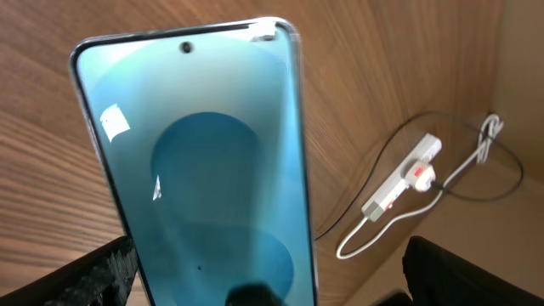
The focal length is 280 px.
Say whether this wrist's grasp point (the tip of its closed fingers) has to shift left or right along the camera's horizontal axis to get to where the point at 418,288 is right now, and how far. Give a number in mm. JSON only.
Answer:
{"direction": "right", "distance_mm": 48}

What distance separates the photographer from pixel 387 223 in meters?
0.69

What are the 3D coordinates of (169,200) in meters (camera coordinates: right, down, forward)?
(-0.036, 0.016, 0.096)

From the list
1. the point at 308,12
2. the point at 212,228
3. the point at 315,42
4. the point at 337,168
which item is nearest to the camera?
the point at 212,228

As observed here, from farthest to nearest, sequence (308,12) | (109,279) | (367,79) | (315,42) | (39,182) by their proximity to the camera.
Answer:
(367,79), (315,42), (308,12), (39,182), (109,279)

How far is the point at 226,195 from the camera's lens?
3.89 inches

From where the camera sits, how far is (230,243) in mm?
106

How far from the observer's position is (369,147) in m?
0.45

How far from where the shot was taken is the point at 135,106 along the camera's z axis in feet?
0.27

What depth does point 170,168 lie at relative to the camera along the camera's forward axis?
92 mm

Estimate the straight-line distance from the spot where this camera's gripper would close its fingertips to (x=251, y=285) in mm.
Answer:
29

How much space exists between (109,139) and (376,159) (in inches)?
18.10

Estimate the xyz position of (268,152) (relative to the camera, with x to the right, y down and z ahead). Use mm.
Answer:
(-2, 0, 96)

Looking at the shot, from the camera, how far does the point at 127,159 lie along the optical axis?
88mm

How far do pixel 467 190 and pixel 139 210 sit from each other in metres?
0.98

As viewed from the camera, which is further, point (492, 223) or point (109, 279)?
point (492, 223)

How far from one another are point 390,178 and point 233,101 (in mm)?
521

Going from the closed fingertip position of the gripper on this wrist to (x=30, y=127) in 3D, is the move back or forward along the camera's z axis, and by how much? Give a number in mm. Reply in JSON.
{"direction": "forward", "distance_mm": 90}

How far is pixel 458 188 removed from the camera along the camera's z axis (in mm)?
852

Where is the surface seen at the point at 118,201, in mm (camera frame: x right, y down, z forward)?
(-52, 16, 93)

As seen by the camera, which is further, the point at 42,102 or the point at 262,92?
the point at 42,102

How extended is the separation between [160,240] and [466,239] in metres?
0.94

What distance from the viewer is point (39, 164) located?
200 mm

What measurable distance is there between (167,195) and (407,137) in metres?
0.50

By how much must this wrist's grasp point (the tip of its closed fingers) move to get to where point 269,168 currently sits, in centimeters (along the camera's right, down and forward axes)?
(0.0, -2.8, 0.3)

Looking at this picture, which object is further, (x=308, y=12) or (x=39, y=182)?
(x=308, y=12)

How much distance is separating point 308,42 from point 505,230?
2.732ft
